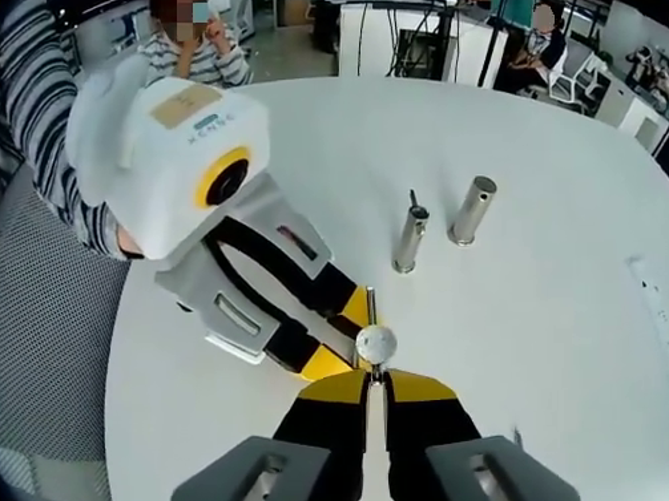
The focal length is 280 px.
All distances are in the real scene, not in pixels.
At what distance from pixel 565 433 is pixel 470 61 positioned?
2.119 metres

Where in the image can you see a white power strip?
(660, 335)

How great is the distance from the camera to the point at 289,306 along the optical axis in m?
0.203

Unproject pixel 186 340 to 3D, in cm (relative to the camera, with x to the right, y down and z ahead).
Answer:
(-11.4, 6.9, 18.6)

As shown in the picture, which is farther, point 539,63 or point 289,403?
point 539,63

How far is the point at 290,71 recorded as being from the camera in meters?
2.428

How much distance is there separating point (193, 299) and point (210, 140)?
76 millimetres

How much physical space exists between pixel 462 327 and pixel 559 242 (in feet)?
0.526

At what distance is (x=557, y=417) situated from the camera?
132 millimetres

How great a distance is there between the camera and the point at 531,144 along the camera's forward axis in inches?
13.11

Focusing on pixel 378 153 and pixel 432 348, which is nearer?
pixel 432 348

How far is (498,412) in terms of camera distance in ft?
0.477

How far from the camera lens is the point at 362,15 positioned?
1.356 meters

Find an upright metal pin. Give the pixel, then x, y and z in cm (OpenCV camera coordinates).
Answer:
(378, 344), at (2.0, 4.4, 12.4)

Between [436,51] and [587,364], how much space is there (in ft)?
2.671

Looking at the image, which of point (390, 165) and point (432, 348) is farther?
point (390, 165)

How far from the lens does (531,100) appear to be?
44.9 centimetres

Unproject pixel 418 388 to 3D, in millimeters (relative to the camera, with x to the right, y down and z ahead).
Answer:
(28, 49, 87)

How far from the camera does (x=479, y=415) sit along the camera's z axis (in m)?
0.147
